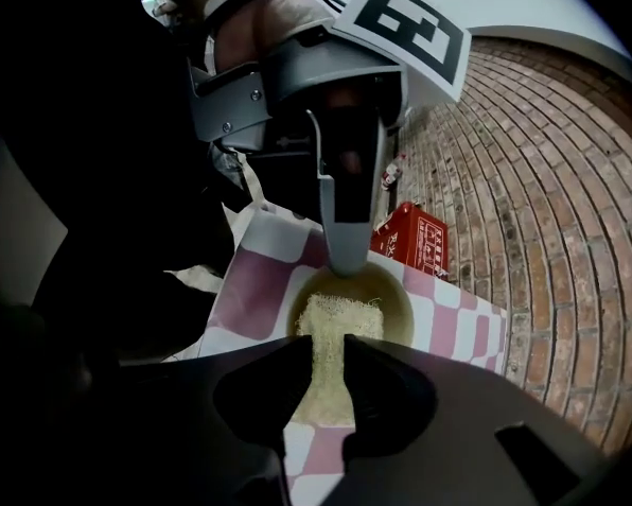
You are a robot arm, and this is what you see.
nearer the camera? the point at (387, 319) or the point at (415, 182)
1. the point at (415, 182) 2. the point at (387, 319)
2
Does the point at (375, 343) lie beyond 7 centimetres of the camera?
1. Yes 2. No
1
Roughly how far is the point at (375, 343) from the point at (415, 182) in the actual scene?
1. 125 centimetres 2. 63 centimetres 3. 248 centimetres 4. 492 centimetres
1
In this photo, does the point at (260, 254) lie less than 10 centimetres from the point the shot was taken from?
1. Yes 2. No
2
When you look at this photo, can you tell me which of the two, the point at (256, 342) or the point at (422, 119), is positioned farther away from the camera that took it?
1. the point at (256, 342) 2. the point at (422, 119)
2
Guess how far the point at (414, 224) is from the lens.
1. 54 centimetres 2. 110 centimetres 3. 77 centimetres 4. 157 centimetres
1
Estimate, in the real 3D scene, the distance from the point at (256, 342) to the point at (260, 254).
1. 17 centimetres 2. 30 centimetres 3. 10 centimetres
3
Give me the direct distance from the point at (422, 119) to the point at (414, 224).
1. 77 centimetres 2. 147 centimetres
2
